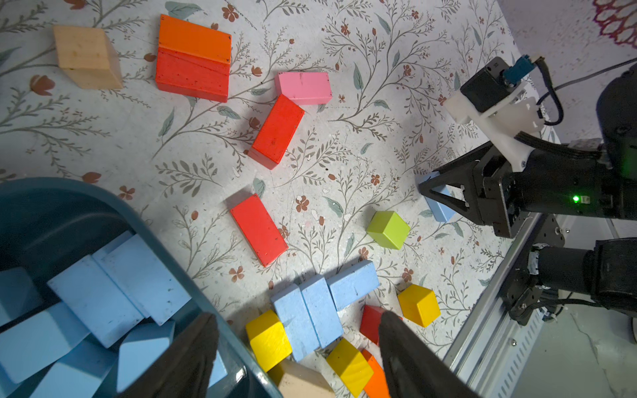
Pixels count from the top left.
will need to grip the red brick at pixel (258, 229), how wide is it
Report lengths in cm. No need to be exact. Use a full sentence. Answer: To fit around the red brick at pixel (258, 229), the fingers should spread 3 cm.
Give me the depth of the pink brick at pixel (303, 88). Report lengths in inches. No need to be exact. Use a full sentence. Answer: The depth of the pink brick at pixel (303, 88) is 9 in.
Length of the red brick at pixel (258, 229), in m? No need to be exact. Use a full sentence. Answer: The longest side of the red brick at pixel (258, 229) is approximately 0.06 m.
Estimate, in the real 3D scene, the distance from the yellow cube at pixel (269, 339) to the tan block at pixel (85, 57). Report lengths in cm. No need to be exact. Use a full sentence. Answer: A string stretched from the yellow cube at pixel (269, 339) to the tan block at pixel (85, 57) would measure 24 cm.
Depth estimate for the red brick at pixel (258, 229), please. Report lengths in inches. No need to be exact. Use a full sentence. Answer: In this image, the depth of the red brick at pixel (258, 229) is roughly 8 in.
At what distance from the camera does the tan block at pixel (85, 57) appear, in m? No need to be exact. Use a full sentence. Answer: The depth of the tan block at pixel (85, 57) is 0.16 m.
